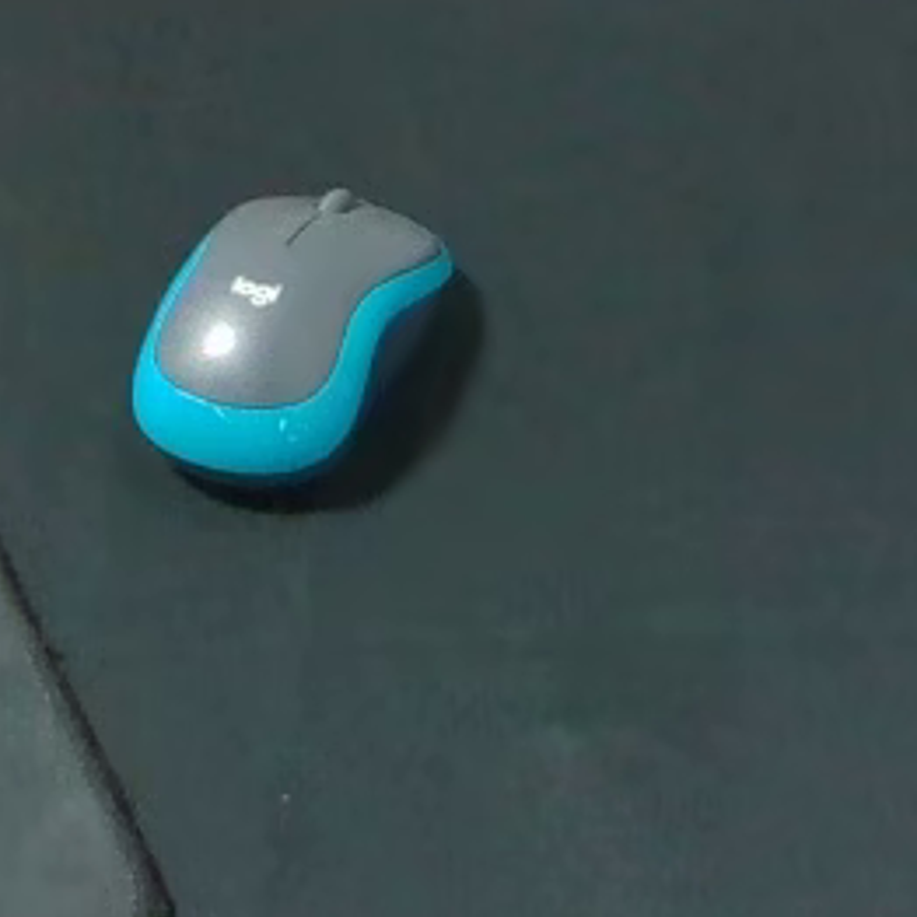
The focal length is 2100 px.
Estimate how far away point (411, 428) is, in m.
0.520
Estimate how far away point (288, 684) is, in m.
0.469
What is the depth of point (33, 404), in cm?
52.9
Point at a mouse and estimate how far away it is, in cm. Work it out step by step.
Position in the image: (299, 302)
Edges: (184, 268), (371, 391)
Size in pixels = √((371 − 184)² + (391 − 268)²) = 224 px
Physical size ≈ 5.5 cm
Depth = focal length × physical size ÷ size in pixels = 2100 × 5.5 ÷ 224 = 51.6 cm
